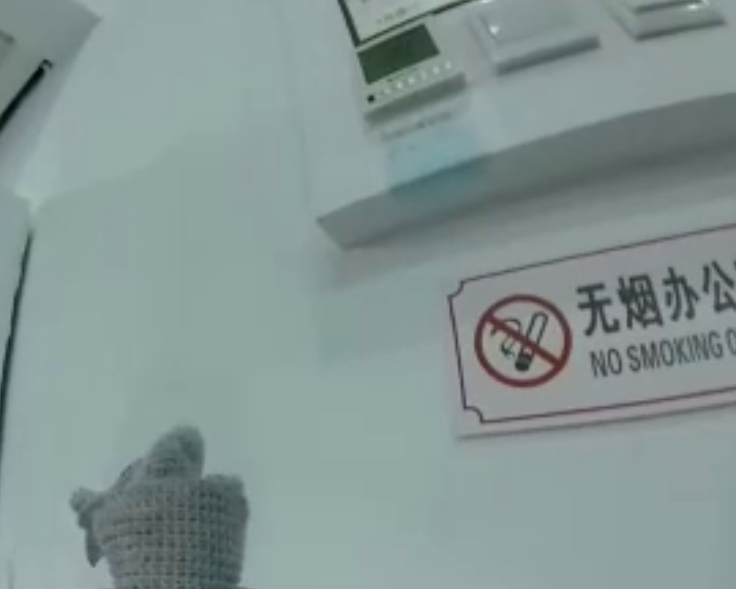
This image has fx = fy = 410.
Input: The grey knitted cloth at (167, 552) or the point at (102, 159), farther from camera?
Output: point at (102, 159)
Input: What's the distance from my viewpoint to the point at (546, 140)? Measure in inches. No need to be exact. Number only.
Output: 12
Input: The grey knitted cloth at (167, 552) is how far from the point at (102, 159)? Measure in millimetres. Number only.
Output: 790
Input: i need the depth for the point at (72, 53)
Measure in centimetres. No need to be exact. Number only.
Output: 102
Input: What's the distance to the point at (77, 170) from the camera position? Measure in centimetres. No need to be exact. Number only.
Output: 68
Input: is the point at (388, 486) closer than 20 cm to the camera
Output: nope
